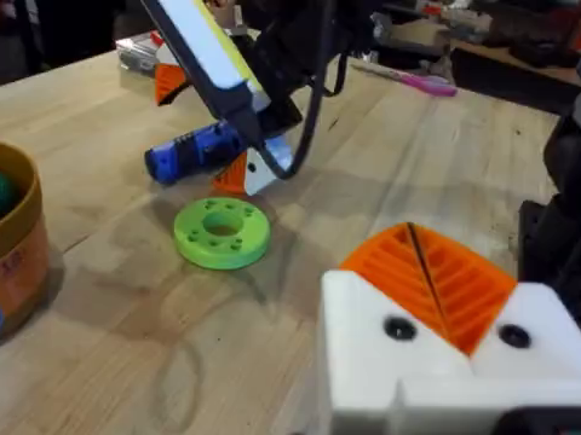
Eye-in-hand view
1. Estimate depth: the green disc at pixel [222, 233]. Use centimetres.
43 centimeters
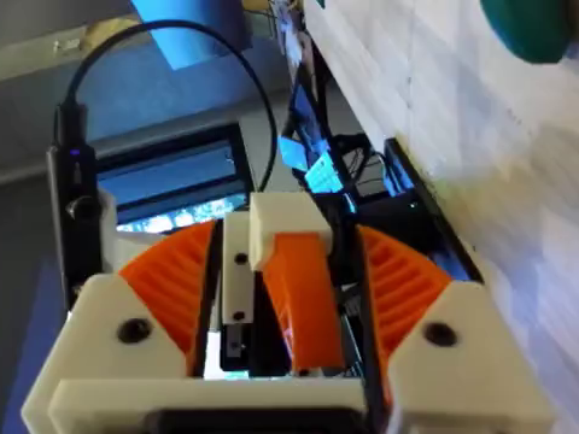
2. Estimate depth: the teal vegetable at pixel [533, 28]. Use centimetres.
20 centimeters
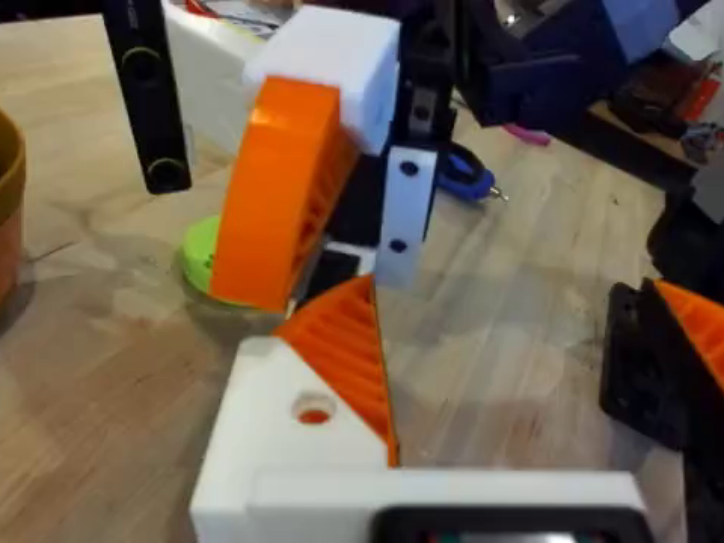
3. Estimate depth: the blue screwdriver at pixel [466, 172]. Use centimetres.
59 centimeters
